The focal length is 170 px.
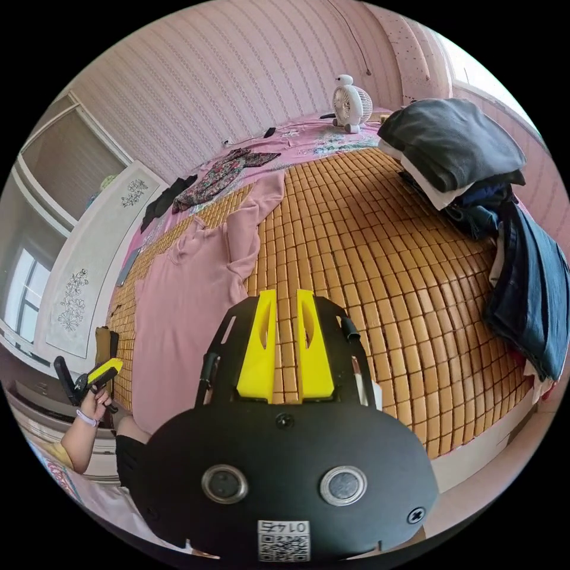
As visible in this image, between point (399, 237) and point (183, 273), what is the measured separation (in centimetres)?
55.8

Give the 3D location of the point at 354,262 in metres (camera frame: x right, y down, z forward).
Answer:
(0.124, -0.050, 0.278)

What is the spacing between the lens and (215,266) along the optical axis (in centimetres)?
40.6

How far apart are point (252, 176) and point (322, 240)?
0.505 meters

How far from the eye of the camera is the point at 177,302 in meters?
0.413

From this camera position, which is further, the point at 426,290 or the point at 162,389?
the point at 162,389

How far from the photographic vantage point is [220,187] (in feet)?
2.064

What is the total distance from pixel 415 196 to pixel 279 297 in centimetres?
39.6

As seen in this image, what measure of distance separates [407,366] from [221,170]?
1004mm

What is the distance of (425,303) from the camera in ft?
0.664

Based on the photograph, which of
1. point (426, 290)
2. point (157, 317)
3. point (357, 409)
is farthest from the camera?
point (157, 317)

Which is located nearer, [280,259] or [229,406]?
[229,406]

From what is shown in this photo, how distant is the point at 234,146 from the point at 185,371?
1.527 meters

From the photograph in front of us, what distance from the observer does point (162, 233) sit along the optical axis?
29.09 inches

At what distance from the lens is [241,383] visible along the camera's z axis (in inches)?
2.37

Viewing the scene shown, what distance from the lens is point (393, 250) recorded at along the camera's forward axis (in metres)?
0.257

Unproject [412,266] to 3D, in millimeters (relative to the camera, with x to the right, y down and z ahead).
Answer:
(218, -41, 232)

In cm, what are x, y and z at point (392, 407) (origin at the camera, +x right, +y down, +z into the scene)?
(14.8, 16.1, 16.5)

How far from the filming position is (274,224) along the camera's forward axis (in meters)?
0.395

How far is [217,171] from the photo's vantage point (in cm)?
68.6

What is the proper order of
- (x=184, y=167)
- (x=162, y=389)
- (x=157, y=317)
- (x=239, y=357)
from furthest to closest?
1. (x=184, y=167)
2. (x=157, y=317)
3. (x=162, y=389)
4. (x=239, y=357)

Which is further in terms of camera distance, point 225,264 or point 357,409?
point 225,264

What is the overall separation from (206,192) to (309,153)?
48.3cm
